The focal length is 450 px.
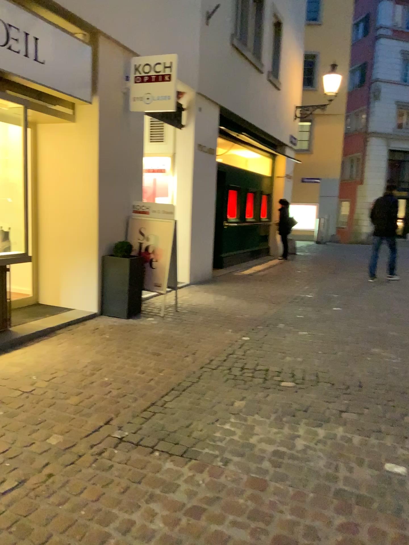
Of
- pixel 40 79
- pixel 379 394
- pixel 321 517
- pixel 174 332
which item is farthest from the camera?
pixel 174 332

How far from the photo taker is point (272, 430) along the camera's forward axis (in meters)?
2.67

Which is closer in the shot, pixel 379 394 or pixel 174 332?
pixel 379 394

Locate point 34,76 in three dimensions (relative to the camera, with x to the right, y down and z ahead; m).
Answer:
(-1.52, -1.70, 4.04)

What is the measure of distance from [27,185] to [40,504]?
116 inches

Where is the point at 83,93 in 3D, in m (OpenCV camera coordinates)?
(-1.25, -1.79, 4.67)

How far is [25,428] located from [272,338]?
2.58 metres

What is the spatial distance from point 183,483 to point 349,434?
41.6 inches

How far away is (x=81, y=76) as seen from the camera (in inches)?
182

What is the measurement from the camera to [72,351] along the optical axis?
395 cm

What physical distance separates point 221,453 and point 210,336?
2178 mm

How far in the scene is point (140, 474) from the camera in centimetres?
223

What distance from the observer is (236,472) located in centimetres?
225

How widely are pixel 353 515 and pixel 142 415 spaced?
4.60 ft

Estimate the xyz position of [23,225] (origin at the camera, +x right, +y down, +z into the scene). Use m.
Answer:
(-1.67, -0.38, 4.19)

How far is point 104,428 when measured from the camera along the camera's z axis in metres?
2.70

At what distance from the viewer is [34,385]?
324 centimetres

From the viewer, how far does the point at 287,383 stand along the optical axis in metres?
3.40

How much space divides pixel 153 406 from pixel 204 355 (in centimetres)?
109

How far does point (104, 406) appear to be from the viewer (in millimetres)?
2977

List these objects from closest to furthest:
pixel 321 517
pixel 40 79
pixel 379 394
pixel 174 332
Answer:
pixel 321 517 < pixel 379 394 < pixel 40 79 < pixel 174 332

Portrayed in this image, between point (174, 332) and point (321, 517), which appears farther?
point (174, 332)

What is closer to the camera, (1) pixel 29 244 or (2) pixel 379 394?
(2) pixel 379 394
